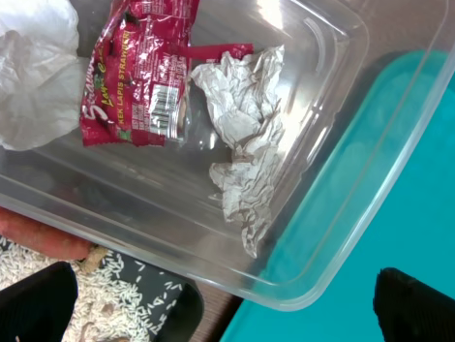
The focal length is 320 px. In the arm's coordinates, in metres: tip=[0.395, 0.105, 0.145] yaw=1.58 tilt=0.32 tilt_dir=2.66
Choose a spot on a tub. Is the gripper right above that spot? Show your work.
Tub: at (341, 217)
Where the gripper would land: (195, 180)
Gap right in the image ≈ 0.068 m
Gap up in the image ≈ -0.002 m
Image right, in the arm's axes = (cos(yaw), sin(yaw)) = (cos(1.58), sin(1.58)) = (-0.009, 1.000)
Image up, in the arm's axes = (-sin(yaw), cos(yaw)) = (-1.000, -0.009)
Move = gap right · image right + gap up · image up = 0.068 · (-0.009, 1.000) + (-0.002) · (-1.000, -0.009) = (0.001, 0.068) m
New position = tip + move = (0.395, 0.105) + (0.001, 0.068) = (0.396, 0.173) m
Distance to move = √(0.001² + 0.068²) = 0.068 m
Lined up (within 0.02 m)? 0.068 ≥ 0.02, so no
